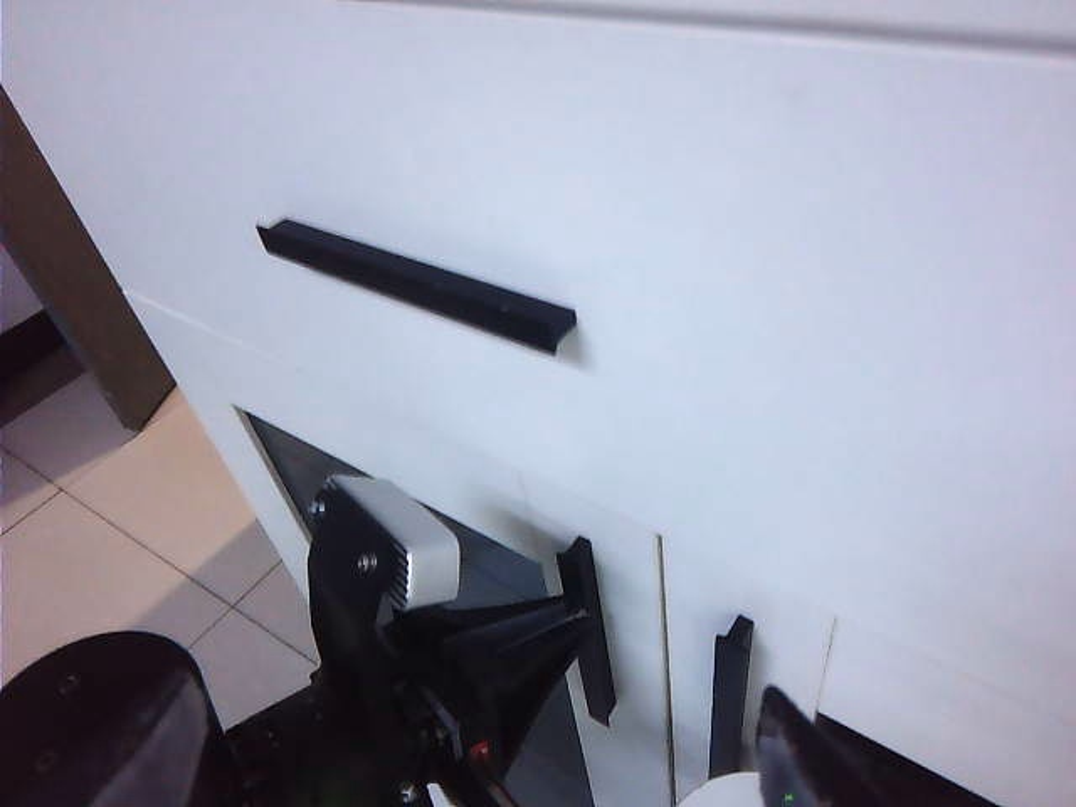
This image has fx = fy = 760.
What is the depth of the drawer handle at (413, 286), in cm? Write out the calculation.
Real size ~ 1.6 cm
Edge pixels: (408, 303), (422, 261)
Size in pixels = sqrt((422 - 408)**2 + (303 - 261)**2) = 44 px
Distance from the camera = focal length * real size / size in pixels = 760 * 1.6 / 44 = 27.6 cm
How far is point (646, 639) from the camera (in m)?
0.359
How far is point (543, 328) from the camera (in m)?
0.243
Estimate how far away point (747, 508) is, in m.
0.259
